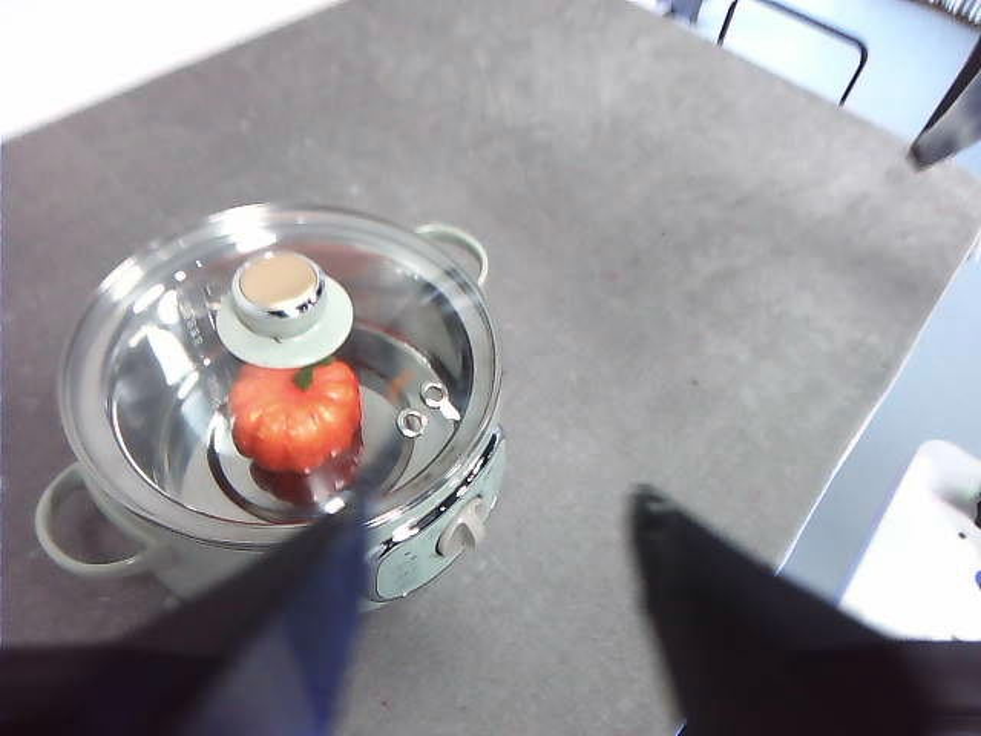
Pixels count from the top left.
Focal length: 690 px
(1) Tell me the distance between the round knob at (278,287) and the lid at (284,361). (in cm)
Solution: 3.9 cm
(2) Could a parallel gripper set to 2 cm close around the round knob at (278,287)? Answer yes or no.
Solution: no
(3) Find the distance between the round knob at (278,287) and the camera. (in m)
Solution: 0.361 m
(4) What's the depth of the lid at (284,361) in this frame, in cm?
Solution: 36.9 cm
